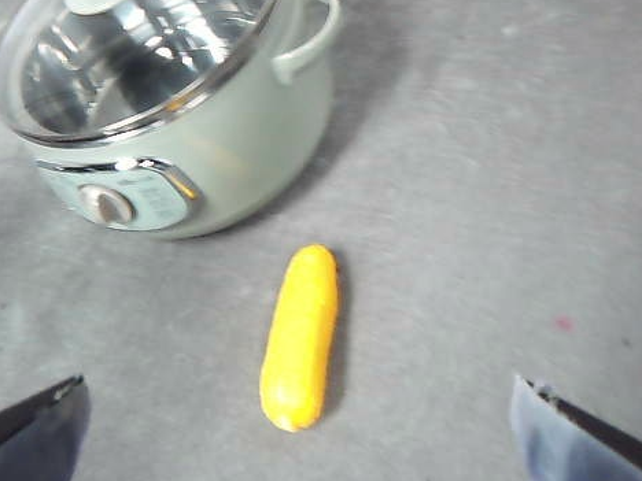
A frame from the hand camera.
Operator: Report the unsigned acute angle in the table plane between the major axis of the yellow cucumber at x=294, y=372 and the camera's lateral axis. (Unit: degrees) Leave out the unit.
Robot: 82
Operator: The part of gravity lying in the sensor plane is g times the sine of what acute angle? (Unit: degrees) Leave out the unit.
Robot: 34
